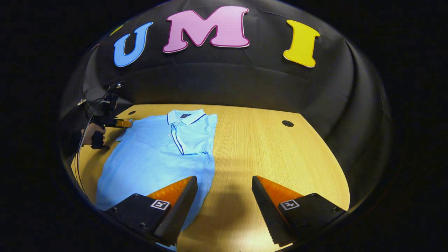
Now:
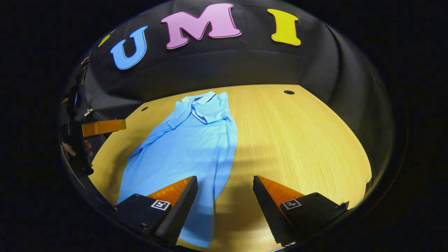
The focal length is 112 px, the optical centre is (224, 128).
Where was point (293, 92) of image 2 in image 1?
[292, 124]
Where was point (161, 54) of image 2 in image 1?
[157, 57]
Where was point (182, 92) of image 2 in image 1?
[174, 103]
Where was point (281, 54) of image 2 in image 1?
[289, 76]
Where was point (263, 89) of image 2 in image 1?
[260, 114]
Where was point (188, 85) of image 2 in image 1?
[180, 96]
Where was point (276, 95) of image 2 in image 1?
[272, 125]
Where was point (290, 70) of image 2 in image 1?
[295, 96]
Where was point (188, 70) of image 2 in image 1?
[182, 80]
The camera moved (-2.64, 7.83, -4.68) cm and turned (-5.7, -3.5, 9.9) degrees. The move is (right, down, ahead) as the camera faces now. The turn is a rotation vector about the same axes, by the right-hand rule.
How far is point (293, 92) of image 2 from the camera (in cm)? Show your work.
Same point in image 1: (292, 124)
Lens distortion: too large to triangulate
Estimated depth ≈ 42.9 cm
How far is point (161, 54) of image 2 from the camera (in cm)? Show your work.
Same point in image 1: (157, 57)
Lens distortion: too large to triangulate
Estimated depth ≈ 37.1 cm
